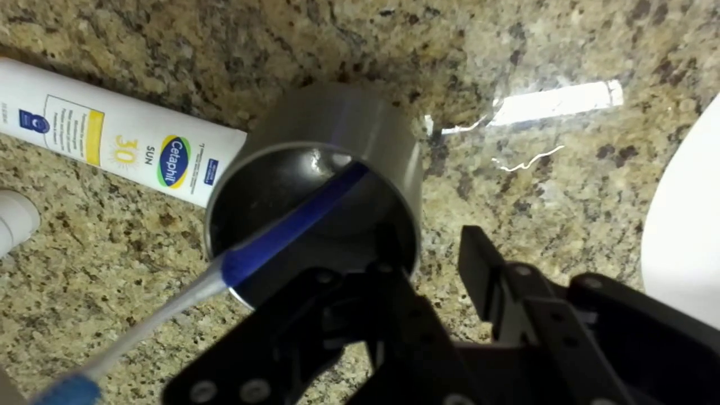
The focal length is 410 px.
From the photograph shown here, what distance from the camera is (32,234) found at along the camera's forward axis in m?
0.294

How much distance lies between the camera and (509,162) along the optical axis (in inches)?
9.44

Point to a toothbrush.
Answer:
[286, 239]

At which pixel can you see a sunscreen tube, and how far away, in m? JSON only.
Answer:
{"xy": [118, 129], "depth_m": 0.235}

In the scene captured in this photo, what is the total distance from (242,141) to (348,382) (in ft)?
0.702

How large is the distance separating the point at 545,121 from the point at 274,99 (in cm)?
15.2

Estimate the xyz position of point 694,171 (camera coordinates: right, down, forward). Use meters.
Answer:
(0.188, -0.018, 0.232)

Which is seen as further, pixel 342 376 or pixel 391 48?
pixel 342 376

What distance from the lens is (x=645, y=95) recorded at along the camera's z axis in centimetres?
21.6

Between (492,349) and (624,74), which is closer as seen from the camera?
(492,349)

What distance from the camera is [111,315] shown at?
0.329m

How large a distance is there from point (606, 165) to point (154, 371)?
37.7cm

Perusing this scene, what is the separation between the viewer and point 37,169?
0.275m

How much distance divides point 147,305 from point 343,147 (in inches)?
10.26

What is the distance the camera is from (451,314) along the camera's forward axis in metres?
0.294

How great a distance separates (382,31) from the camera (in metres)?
0.215

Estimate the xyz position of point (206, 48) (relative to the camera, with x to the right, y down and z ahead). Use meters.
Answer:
(-0.085, -0.086, 0.229)

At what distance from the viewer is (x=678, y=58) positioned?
0.207 metres

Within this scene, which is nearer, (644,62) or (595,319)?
(595,319)
